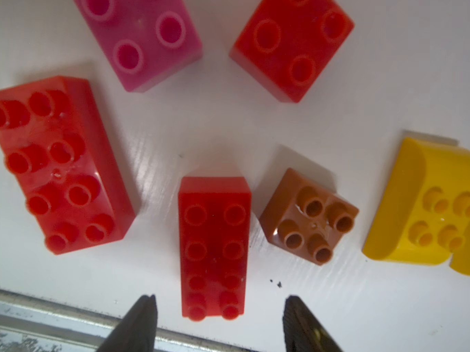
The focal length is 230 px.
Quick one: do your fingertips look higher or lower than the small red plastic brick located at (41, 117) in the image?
lower
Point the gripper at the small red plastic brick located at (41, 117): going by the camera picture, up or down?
up
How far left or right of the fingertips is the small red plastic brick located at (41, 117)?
left by 6.2cm
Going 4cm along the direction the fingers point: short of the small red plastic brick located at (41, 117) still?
no
